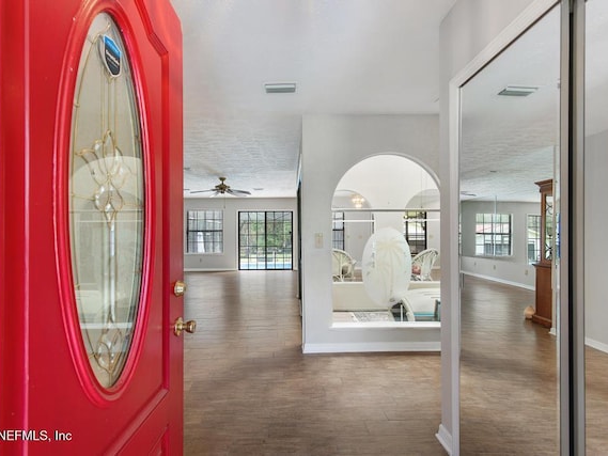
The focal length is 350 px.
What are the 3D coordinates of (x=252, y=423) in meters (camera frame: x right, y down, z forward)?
(-0.36, 1.35, 2.43)

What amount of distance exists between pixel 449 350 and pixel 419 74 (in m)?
2.11

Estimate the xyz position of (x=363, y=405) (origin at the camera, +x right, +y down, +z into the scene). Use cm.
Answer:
(45, 134, 268)

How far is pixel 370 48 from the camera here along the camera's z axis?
2.44 metres

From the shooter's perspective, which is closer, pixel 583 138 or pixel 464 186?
pixel 583 138

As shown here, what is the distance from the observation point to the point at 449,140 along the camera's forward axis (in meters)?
2.10

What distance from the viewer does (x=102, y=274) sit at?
0.80 metres

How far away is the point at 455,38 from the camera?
2.00 m

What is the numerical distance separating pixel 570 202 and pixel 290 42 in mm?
1858

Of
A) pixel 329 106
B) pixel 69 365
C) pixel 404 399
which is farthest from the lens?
pixel 329 106

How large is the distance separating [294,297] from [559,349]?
605 centimetres

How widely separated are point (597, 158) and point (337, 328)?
3029 millimetres

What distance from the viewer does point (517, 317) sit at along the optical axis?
1.68 m

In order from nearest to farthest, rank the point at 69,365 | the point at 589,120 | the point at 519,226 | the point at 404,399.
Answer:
the point at 69,365 → the point at 589,120 → the point at 519,226 → the point at 404,399

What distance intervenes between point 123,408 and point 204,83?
273 cm

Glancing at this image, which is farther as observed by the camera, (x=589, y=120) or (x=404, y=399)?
(x=404, y=399)

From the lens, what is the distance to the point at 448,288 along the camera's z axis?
2136mm

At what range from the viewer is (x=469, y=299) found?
2018 millimetres

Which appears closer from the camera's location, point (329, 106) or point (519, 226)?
point (519, 226)

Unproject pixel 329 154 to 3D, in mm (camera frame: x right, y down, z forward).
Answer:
(277, -805, 3873)

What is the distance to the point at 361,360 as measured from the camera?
3.62 m

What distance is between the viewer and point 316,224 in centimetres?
388

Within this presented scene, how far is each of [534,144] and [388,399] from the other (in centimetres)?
213
